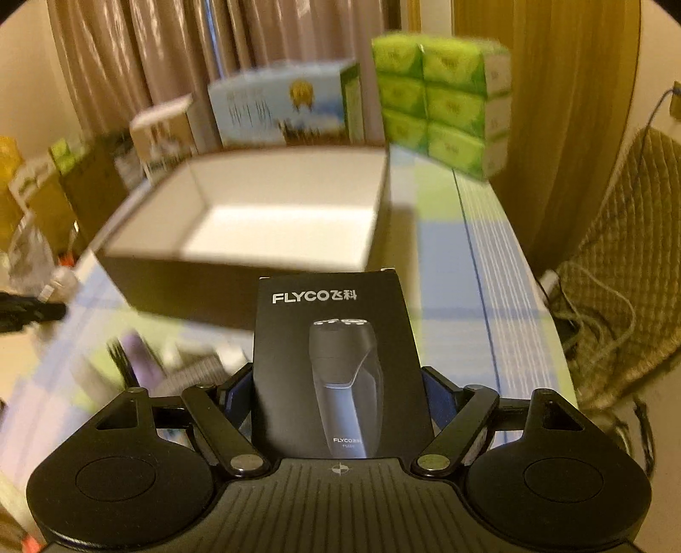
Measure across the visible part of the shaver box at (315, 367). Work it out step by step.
Actual size: about 6.4 cm
Edges: (253, 367), (419, 367)
Size in the image = 419 - 253 = 166 px
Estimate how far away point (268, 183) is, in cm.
47.4
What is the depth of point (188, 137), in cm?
51.8
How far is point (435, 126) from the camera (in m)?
0.513
